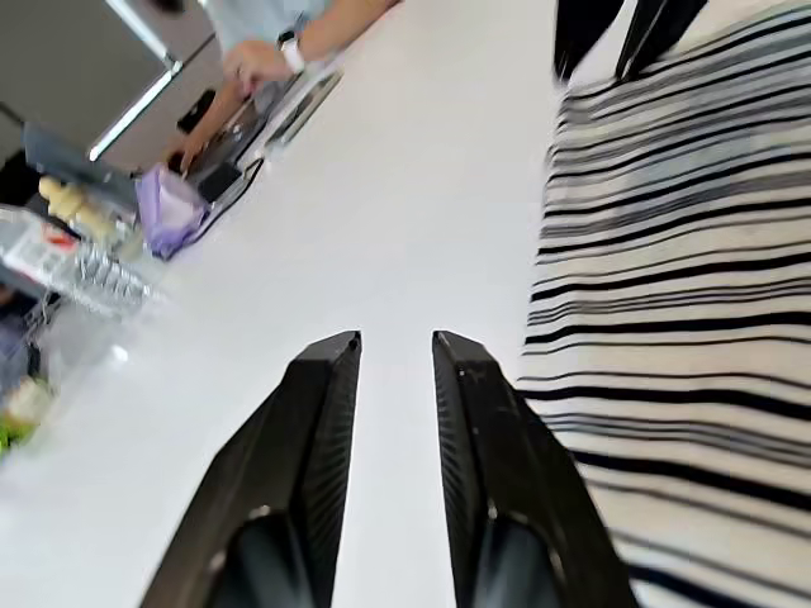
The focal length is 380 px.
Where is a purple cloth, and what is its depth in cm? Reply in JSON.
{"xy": [171, 204], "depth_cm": 60.5}
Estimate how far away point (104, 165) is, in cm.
70.5
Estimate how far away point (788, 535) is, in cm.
9.4
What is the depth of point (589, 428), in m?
0.136
